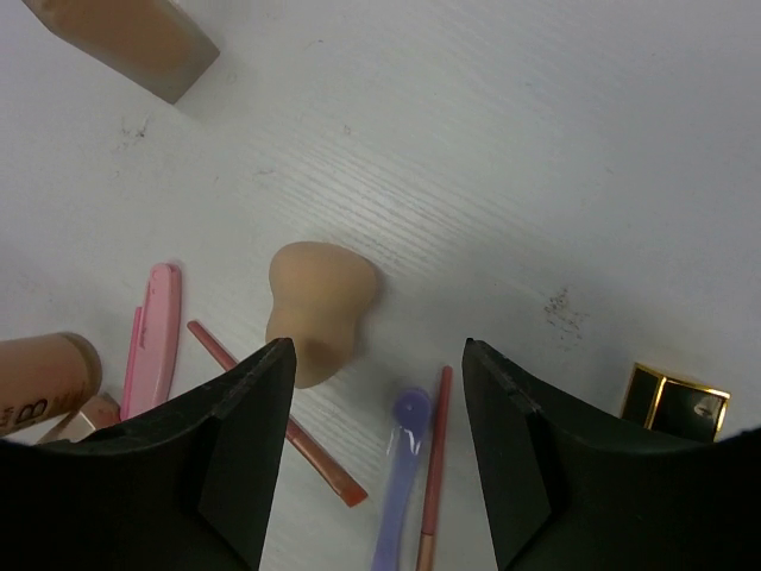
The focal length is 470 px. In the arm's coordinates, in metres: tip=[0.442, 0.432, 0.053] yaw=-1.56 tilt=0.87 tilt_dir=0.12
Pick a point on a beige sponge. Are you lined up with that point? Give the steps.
Beige sponge: pixel (319, 307)
Where the gripper would land if it went straight down: (391, 336)
Gap right in the image ≈ -0.021 m
Gap up in the image ≈ 0.013 m
Image right, in the arm's axes = (cos(yaw), sin(yaw)) = (cos(-1.56), sin(-1.56)) = (0.011, -1.000)
Image up, in the arm's axes = (-sin(yaw), cos(yaw)) = (1.000, 0.011)
Move = gap right × image right + gap up × image up = -0.021 × (0.011, -1.000) + 0.013 × (1.000, 0.011) = (0.013, 0.021) m
Goal = tip + move = (0.442, 0.432) + (0.013, 0.021) = (0.455, 0.453) m
Distance to move = √(0.013² + 0.021²) = 0.025 m
Lined up (within 0.02 m)? 0.025 ≥ 0.02, so no
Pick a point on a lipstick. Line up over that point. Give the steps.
Lipstick: pixel (679, 399)
Where the gripper would land if it went straight down: (391, 336)
Gap right in the image ≈ 0.099 m
Gap up in the image ≈ -0.018 m
Image right, in the arm's axes = (cos(yaw), sin(yaw)) = (cos(-1.56), sin(-1.56)) = (0.011, -1.000)
Image up, in the arm's axes = (-sin(yaw), cos(yaw)) = (1.000, 0.011)
Move = gap right × image right + gap up × image up = 0.099 × (0.011, -1.000) + (-0.018) × (1.000, 0.011) = (-0.017, -0.099) m
Goal = tip + move = (0.442, 0.432) + (-0.017, -0.099) = (0.425, 0.333) m
Distance to move = √((-0.017)² + (-0.099)²) = 0.100 m
Lined up before moving (within 0.02 m)? 0.100 ≥ 0.02, so no
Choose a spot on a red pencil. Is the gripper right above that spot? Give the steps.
Red pencil: pixel (315, 452)
Where the gripper would land if it went straight down: (391, 336)
Gap right in the image ≈ -0.032 m
Gap up in the image ≈ -0.048 m
Image right, in the arm's axes = (cos(yaw), sin(yaw)) = (cos(-1.56), sin(-1.56)) = (0.011, -1.000)
Image up, in the arm's axes = (-sin(yaw), cos(yaw)) = (1.000, 0.011)
Move = gap right × image right + gap up × image up = -0.032 × (0.011, -1.000) + (-0.048) × (1.000, 0.011) = (-0.048, 0.031) m
Goal = tip + move = (0.442, 0.432) + (-0.048, 0.031) = (0.394, 0.463) m
Distance to move = √((-0.048)² + 0.031²) = 0.057 m
Lined up (within 0.02 m)? 0.057 ≥ 0.02, so no
